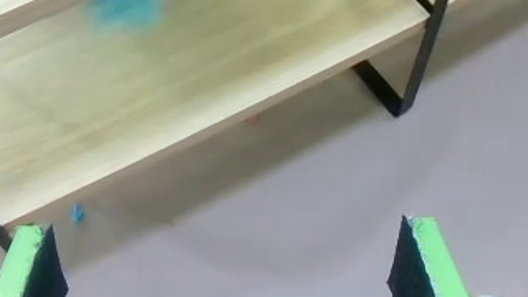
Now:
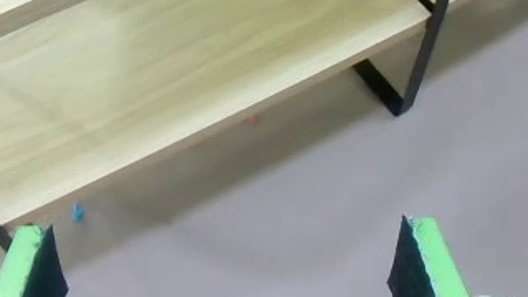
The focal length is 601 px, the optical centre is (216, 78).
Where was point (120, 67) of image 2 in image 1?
[119, 68]
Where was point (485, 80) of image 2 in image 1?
[485, 80]
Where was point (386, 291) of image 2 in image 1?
[385, 291]
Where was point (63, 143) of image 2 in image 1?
[63, 144]
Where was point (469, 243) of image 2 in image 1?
[468, 243]
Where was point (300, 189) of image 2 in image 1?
[300, 190]
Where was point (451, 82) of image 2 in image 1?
[450, 82]
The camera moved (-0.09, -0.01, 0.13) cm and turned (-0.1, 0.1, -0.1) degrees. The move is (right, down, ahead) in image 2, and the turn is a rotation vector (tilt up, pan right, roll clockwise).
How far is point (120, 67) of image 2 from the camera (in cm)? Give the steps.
Same point in image 1: (119, 68)
Lens distortion: small
Corrected for the turn = (119, 68) rotated by (0.1, -0.1, 0.1) degrees = (118, 67)
Parallax in x = 118 − 120 = -2 px, too small to triangulate
Estimated depth ≈ 48.9 cm
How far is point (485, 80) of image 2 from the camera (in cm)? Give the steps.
Same point in image 1: (485, 80)
Lens distortion: too large to triangulate
Estimated depth ≈ 65.7 cm
